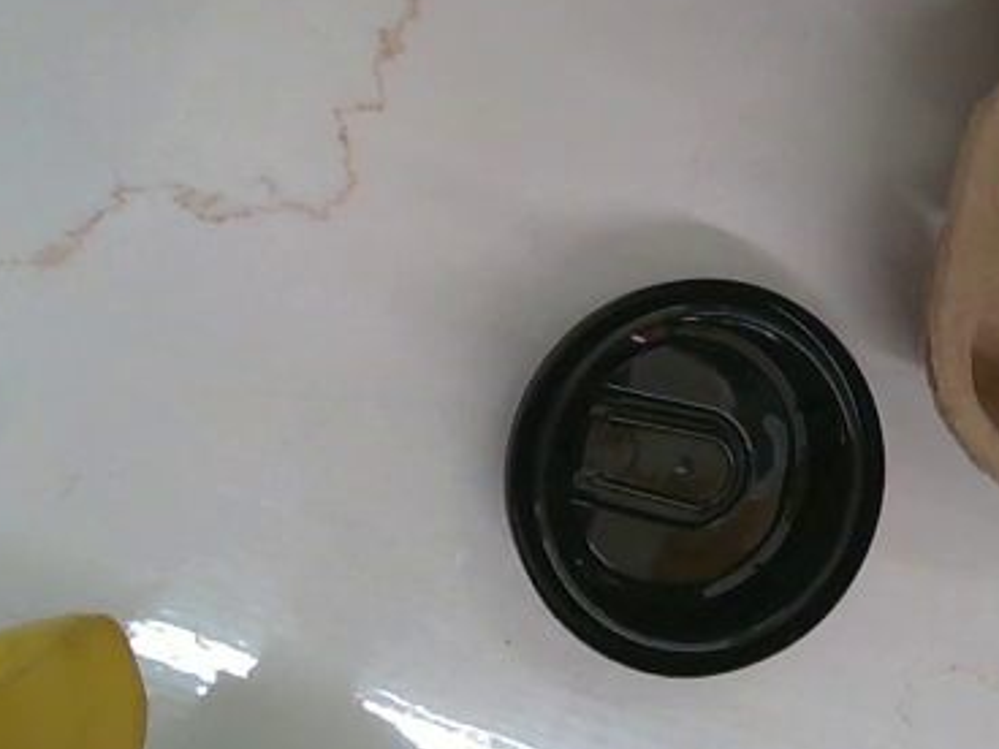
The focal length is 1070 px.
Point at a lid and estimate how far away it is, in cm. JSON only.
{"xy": [696, 432], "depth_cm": 25.2}
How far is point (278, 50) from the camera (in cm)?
25.1
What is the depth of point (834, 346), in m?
0.248
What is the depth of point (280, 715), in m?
0.247
